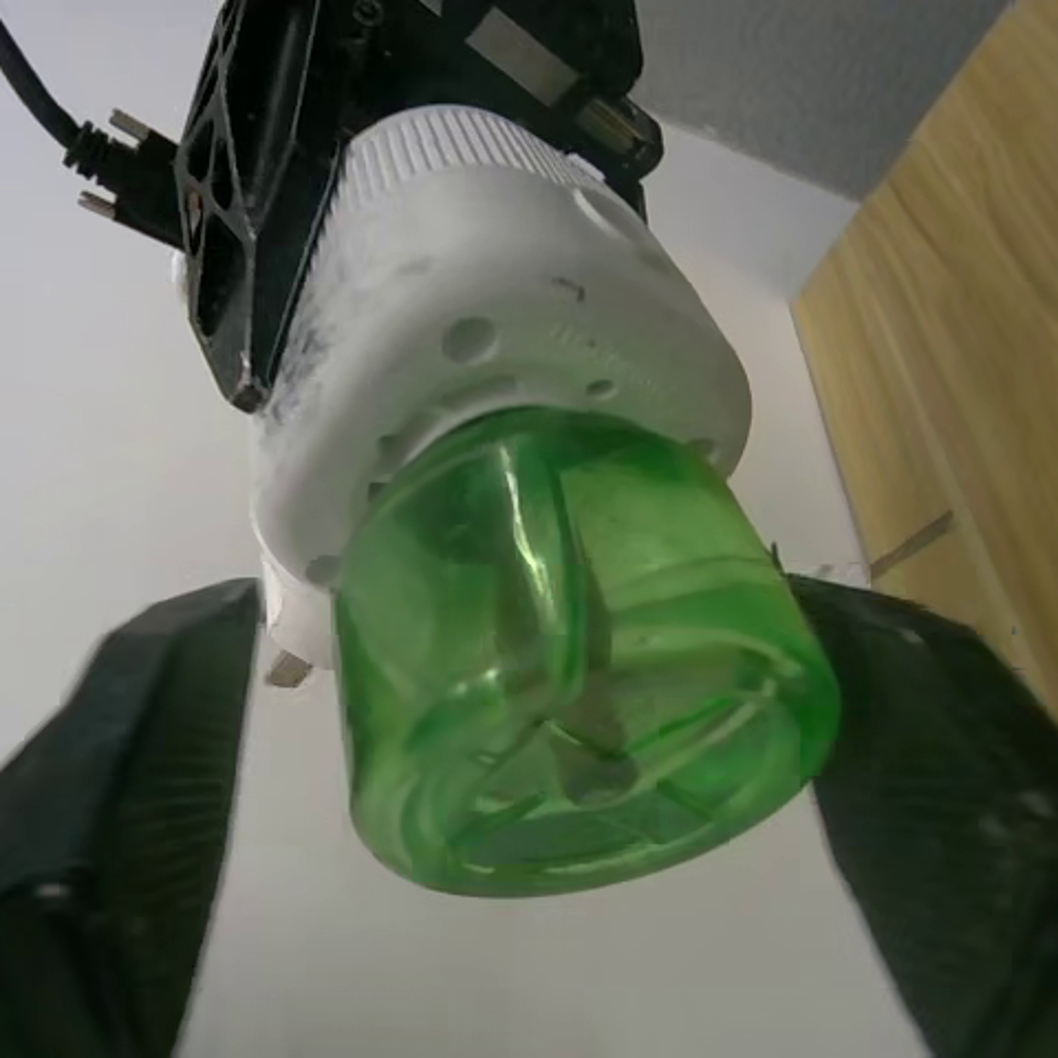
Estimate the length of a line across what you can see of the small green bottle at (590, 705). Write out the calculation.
Real span ≈ 4.9 cm
Endpoints: (564, 412), (606, 882)
Span in the image = √((606 - 564)² + (882 - 412)²) = 472 px
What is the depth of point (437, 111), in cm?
10.4
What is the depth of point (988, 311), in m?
0.372
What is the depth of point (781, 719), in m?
0.077
